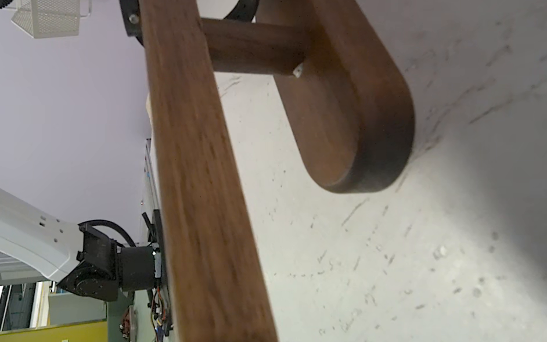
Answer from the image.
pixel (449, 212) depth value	12.8cm
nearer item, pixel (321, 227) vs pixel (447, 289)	Pixel (447, 289)
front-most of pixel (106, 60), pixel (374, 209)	Pixel (374, 209)
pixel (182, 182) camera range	9.2cm
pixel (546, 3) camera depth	10.0cm
